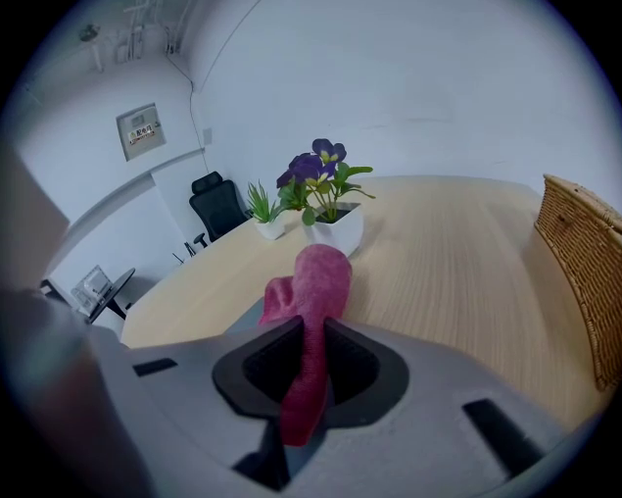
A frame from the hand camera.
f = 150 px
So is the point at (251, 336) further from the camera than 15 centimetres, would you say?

no

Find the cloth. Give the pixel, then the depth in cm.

(311, 317), 10.0 centimetres

